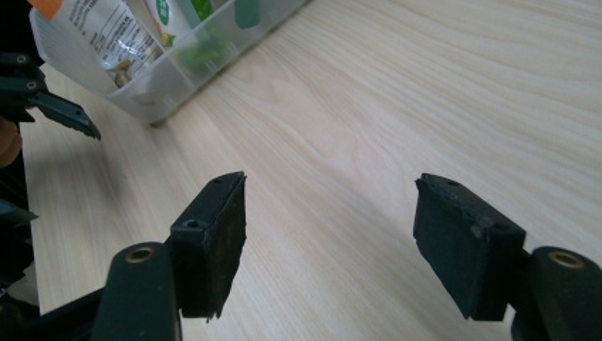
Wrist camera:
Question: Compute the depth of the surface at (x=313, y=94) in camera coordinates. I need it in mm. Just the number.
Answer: 240

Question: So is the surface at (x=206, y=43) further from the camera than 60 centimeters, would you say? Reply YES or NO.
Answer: NO

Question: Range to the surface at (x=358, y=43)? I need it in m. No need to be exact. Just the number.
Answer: 0.25

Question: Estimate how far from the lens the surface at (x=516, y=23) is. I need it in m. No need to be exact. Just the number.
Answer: 0.21

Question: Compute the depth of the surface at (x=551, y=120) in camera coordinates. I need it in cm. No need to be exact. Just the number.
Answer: 17

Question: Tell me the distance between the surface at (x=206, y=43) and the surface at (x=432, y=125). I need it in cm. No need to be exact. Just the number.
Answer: 19

